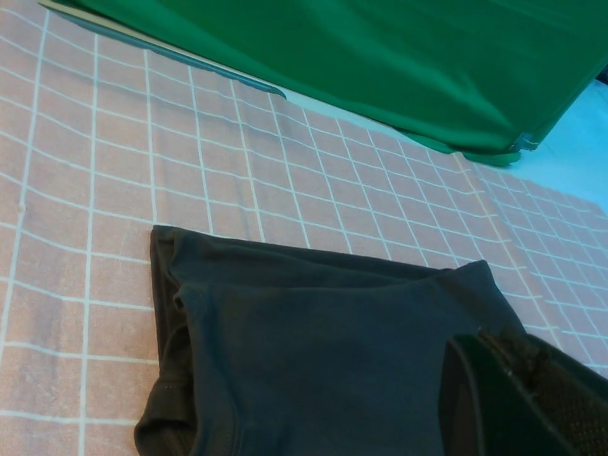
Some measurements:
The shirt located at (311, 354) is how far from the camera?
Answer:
0.414 m.
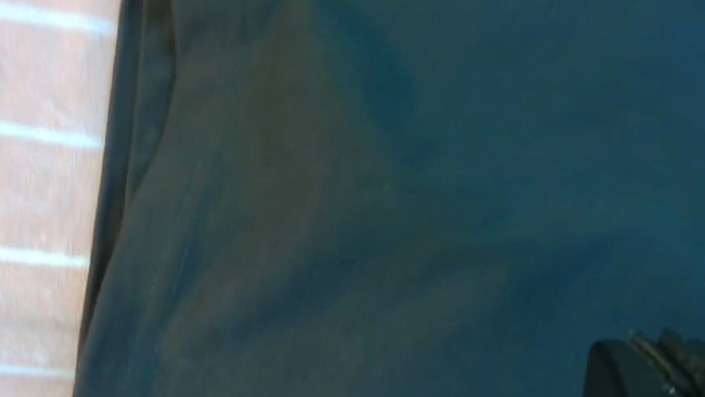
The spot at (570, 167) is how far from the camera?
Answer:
0.308 m.
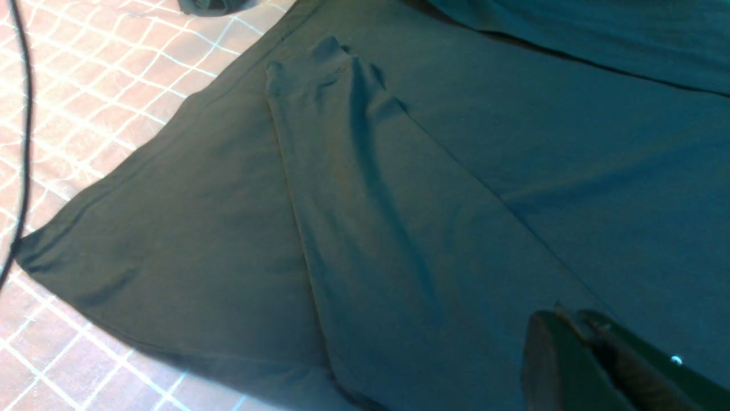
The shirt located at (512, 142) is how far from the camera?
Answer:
0.458 m.
